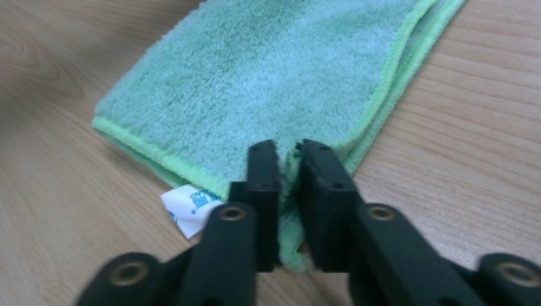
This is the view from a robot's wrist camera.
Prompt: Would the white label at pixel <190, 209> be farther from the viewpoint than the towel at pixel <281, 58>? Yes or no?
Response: no

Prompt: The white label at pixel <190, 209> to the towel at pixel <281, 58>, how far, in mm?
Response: about 93mm

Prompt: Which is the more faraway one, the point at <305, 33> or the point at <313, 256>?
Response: the point at <305, 33>

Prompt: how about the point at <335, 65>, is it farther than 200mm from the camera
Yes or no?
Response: no

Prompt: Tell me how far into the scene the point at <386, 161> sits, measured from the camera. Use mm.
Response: about 120mm

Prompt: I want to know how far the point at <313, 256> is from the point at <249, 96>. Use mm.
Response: about 86mm

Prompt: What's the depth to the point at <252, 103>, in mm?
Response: about 138mm

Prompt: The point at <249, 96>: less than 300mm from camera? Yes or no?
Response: yes

